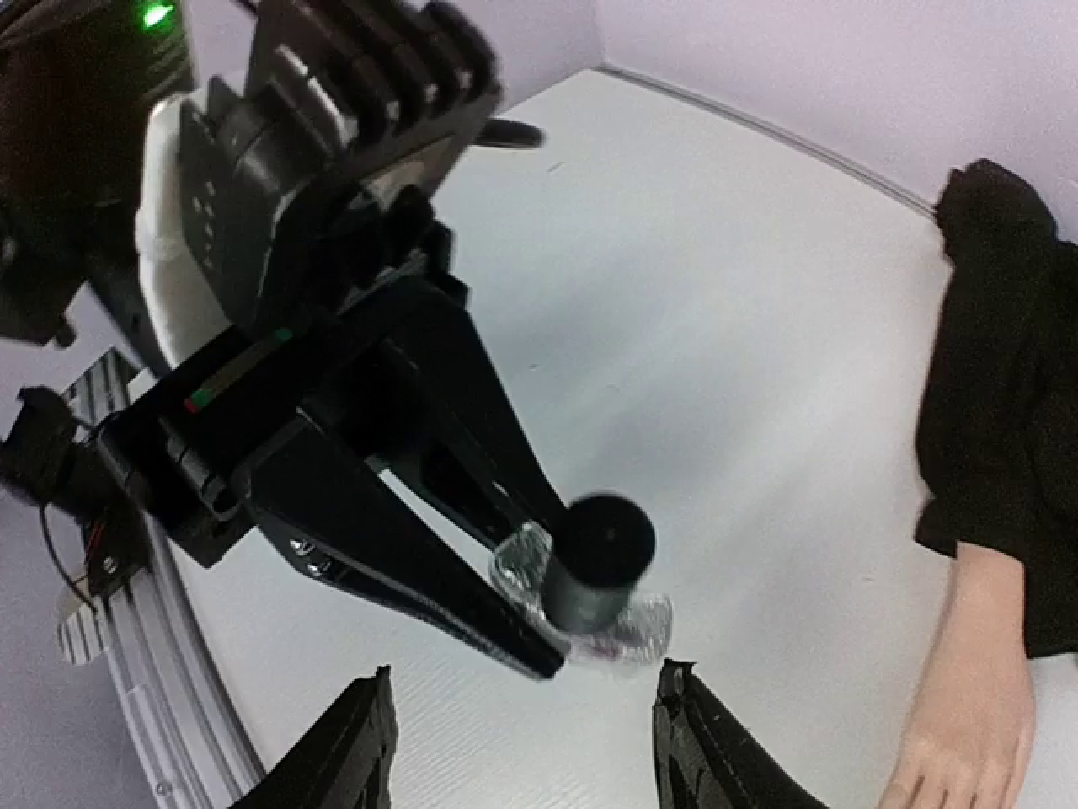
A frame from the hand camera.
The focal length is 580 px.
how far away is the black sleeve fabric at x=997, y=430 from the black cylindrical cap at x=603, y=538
roughly 0.34 metres
